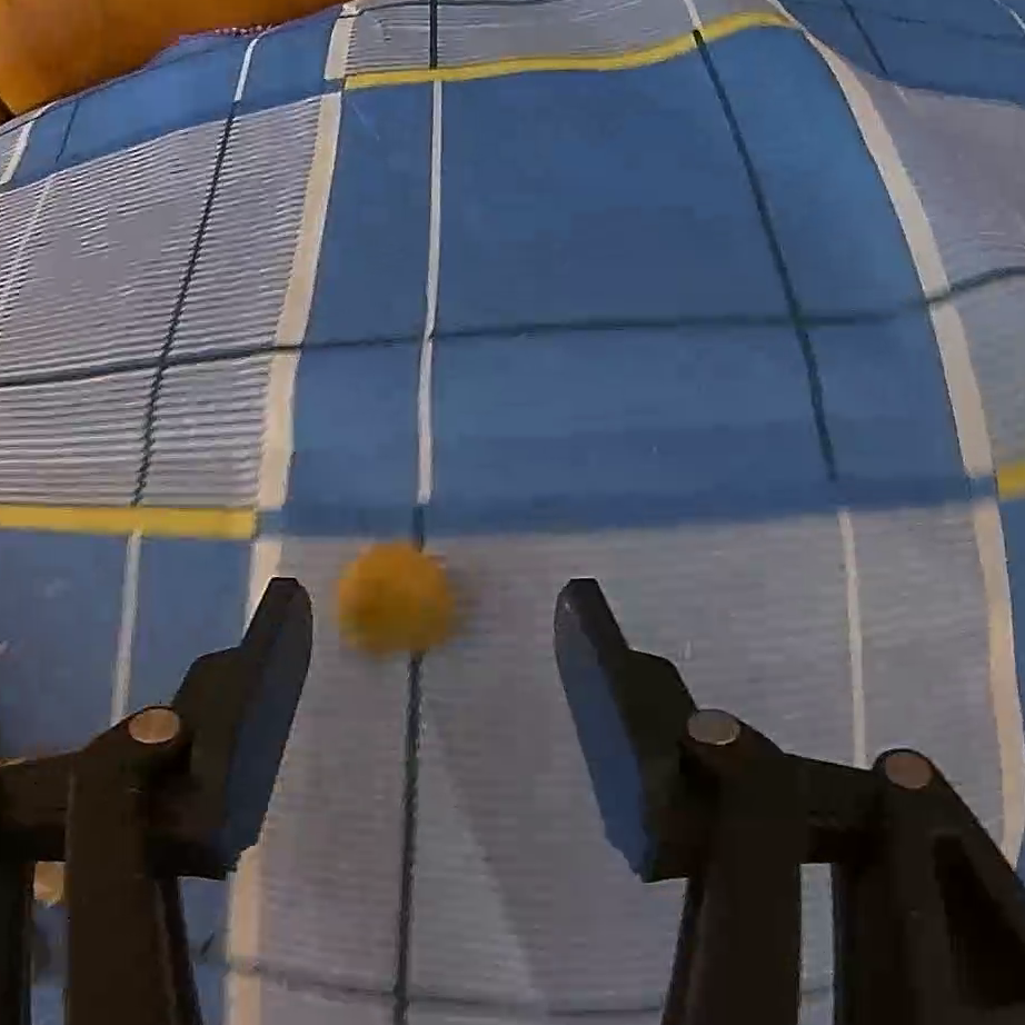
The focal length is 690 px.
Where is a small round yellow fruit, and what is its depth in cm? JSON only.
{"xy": [392, 601], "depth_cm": 12.9}
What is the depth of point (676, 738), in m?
0.07
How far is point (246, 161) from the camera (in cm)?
21.6
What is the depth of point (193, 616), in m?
0.15
